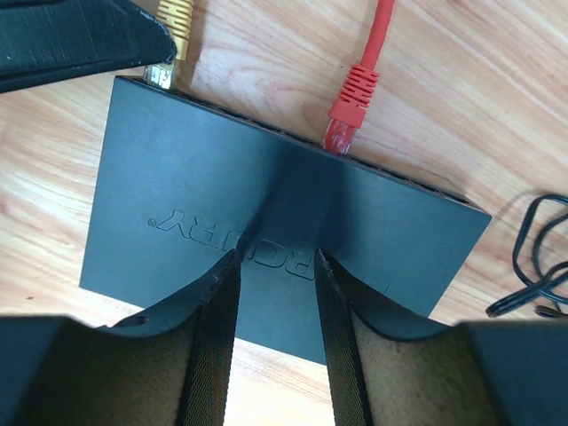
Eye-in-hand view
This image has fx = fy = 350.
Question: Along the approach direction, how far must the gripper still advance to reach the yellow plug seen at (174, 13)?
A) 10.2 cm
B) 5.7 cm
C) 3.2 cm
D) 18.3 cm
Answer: B

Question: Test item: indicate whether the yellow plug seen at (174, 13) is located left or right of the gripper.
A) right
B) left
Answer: B

